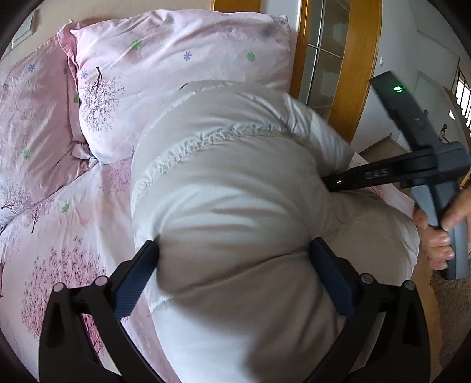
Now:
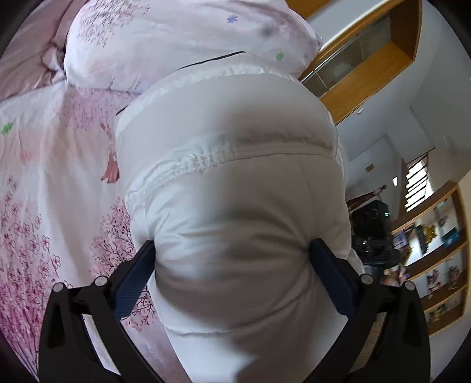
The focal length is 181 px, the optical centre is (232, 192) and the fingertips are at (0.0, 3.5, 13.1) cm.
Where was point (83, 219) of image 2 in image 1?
[129, 247]
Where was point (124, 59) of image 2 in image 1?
[130, 130]
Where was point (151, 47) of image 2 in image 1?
[144, 112]
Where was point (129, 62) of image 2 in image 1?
[136, 130]
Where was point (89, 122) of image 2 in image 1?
[125, 185]
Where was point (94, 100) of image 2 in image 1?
[126, 168]
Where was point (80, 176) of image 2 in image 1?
[124, 222]
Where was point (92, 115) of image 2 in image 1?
[127, 179]
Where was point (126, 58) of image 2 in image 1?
[131, 128]
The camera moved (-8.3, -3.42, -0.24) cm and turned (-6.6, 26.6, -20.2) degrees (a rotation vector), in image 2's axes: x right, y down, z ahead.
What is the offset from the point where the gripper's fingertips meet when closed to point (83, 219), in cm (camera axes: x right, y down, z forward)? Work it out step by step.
Same point in image 1: (129, 247)
Lens distortion: noticeable, but triangulation still works here
Corrected for the turn = (129, 247) rotated by (6.6, -26.6, 20.2) degrees = (-52, 170)
Parallax in x = -52 - 83 = -135 px
Pixels from centre = -52 - 232 = -284 px
Depth = (focal length · move right - pixels from centre · move ahead) / parallax = (181 · (-8.3) - (-284) · (-0.24)) / (-135) = (-1502.3 - 68.16) / (-135) = -1570.46 / (-135) = 11.6 cm
Right of the camera ≈ -13.0 cm
Down from the camera ≈ 2.3 cm
From the fingertips = (right, down, depth) - fingertips = (-13.0, 2.3, 11.6) - (0.0, 3.5, 13.1) = (-13.0, -1.2, -1.5) cm
Between the fingers? no
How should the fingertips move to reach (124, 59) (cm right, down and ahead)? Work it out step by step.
Same point in image 1: (130, 130)
Lens distortion: too large to triangulate
Depth by eye ≈ 16.6 cm
Right of the camera ≈ -15.2 cm
Down from the camera ≈ -18.6 cm
From the fingertips = (right, down, depth) - fingertips = (-15.2, -18.6, 16.6) - (0.0, 3.5, 13.1) = (-15.2, -22.1, 3.5) cm
Between the fingers? no
